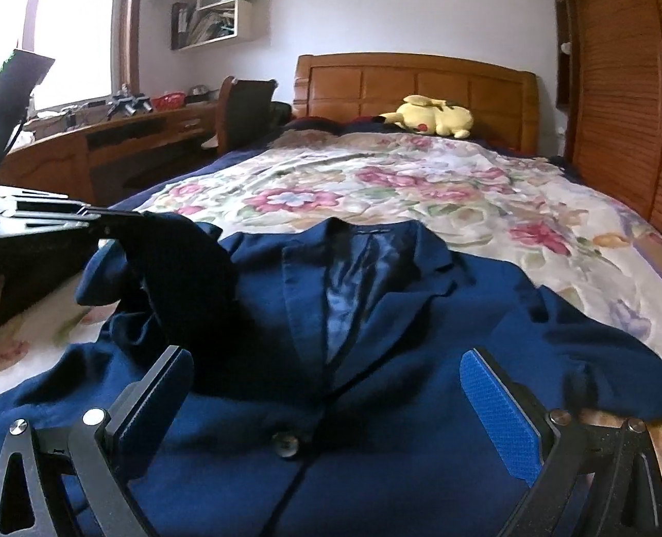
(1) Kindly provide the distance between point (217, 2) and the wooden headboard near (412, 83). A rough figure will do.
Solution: 133 centimeters
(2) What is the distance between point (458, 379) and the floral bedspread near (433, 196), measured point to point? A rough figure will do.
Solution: 57 centimeters
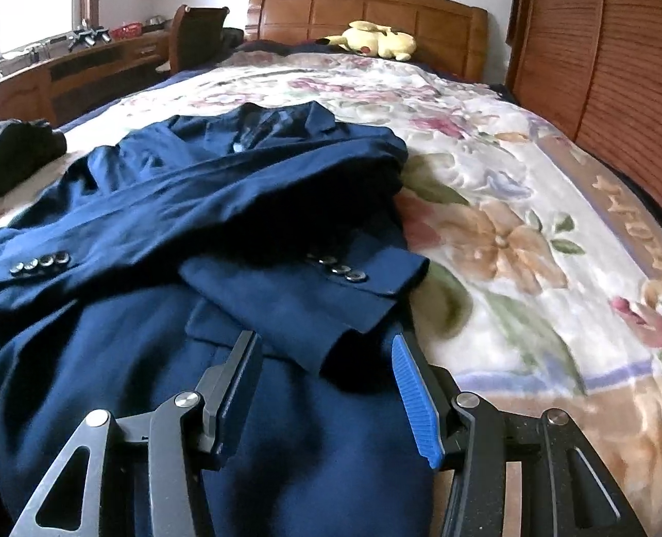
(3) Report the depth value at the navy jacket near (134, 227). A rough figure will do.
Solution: 23 centimeters
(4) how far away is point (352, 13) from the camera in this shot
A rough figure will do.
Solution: 144 centimeters
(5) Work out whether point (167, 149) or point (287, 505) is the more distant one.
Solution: Point (167, 149)
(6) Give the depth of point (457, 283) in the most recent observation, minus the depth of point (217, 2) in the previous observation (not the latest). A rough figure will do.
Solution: -118 centimeters
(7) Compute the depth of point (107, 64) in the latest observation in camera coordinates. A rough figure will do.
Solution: 112 centimeters
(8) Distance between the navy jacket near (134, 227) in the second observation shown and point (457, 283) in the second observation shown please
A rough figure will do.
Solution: 27 centimeters
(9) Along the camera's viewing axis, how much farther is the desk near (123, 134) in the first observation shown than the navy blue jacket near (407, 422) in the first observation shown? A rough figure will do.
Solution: 94 centimeters
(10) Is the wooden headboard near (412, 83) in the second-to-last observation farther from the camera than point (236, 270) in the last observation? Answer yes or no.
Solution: Yes
